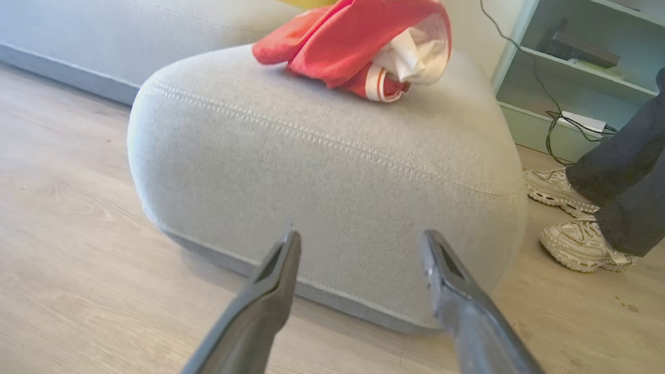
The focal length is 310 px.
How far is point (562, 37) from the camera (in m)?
1.25
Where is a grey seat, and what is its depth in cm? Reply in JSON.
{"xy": [323, 172], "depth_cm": 36.7}
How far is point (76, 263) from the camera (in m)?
0.51
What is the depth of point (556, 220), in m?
1.01
